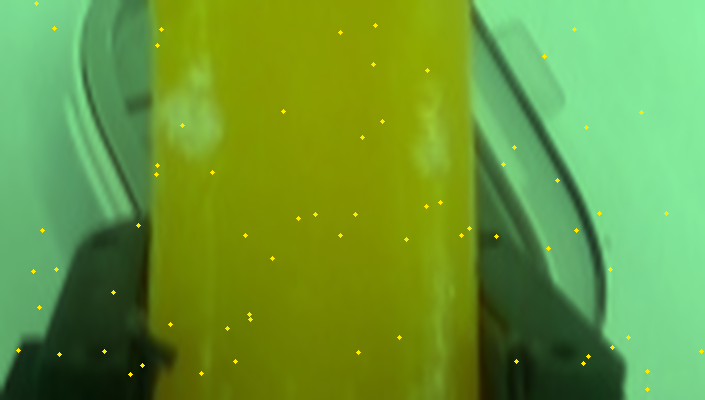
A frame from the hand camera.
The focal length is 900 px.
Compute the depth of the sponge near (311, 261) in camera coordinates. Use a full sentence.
The z-distance from the camera to the sponge near (311, 261) is 8.1 centimetres.
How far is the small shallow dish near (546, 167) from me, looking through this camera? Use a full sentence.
The distance between the lens and the small shallow dish near (546, 167) is 18.0 centimetres.
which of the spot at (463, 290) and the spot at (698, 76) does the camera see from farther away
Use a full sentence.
Of the spot at (463, 290) and the spot at (698, 76), the one sitting further away is the spot at (698, 76).
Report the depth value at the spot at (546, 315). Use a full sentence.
From the look of it, the spot at (546, 315) is 8.4 centimetres from the camera.
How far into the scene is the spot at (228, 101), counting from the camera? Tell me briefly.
The scene depth at the spot at (228, 101) is 8.2 centimetres.
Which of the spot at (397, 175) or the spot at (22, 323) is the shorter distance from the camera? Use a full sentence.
Comparing the spot at (397, 175) with the spot at (22, 323), the nearer to the camera is the spot at (397, 175).
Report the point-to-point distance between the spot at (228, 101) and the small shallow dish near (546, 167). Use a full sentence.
The actual distance between the spot at (228, 101) and the small shallow dish near (546, 167) is close to 10.9 centimetres.
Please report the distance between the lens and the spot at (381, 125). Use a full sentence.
Seen from the camera, the spot at (381, 125) lies at a depth of 8.2 centimetres.
